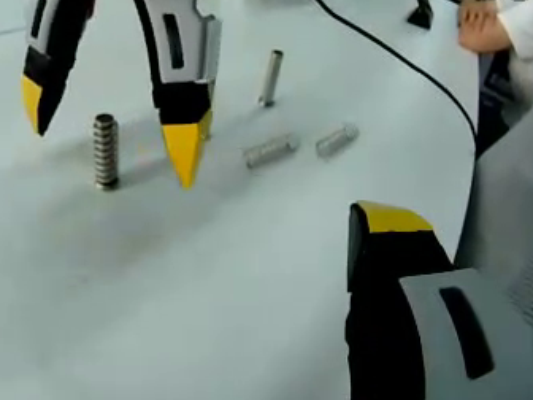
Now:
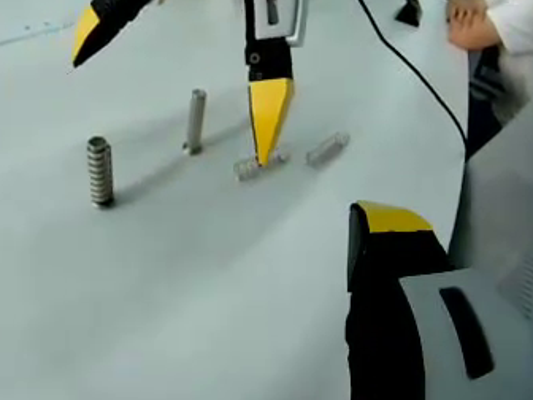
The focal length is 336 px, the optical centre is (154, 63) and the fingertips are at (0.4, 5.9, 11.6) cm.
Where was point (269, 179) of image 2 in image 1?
[276, 167]
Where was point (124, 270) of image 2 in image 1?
[126, 253]
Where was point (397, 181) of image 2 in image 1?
[406, 177]
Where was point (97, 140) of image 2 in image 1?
[104, 117]
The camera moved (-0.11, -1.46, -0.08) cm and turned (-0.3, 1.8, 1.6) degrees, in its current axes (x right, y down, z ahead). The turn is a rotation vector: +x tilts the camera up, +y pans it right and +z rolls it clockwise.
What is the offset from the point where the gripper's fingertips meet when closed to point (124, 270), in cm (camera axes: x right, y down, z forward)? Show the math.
Match in image 1: (126, 253)
Lens distortion: too large to triangulate
Depth ~ 17.8 cm
Right of the camera ~ -1.9 cm
Down from the camera ~ 12.8 cm
Offset = (right, down, depth) - fingertips = (-1.9, 12.8, 17.8) - (0.4, 5.9, 11.6) = (-2.3, 6.9, 6.2) cm
Between the fingers? no
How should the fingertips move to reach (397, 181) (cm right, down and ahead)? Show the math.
Match in image 1: (406, 177)
Lens distortion: too large to triangulate
Depth ~ 23.4 cm
Right of the camera ~ 22.1 cm
Down from the camera ~ 10.8 cm
Offset = (right, down, depth) - fingertips = (22.1, 10.8, 23.4) - (0.4, 5.9, 11.6) = (21.7, 4.9, 11.8) cm
Between the fingers? no
